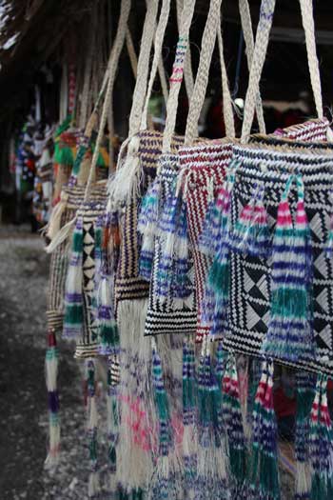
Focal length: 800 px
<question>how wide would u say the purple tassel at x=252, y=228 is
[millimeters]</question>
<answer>Looks like 35 mm.</answer>
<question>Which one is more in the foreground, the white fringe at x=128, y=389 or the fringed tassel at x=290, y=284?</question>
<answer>Should be the fringed tassel.</answer>
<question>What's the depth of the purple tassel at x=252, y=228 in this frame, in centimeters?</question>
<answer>83.8 cm or so.</answer>
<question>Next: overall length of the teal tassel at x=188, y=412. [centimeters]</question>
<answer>It's about 19.3 cm long.</answer>
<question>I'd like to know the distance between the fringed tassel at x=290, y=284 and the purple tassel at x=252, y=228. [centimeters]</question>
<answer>The distance is about 7.3 cm.</answer>
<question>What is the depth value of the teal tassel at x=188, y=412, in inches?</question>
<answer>Maybe 41.0 in.</answer>
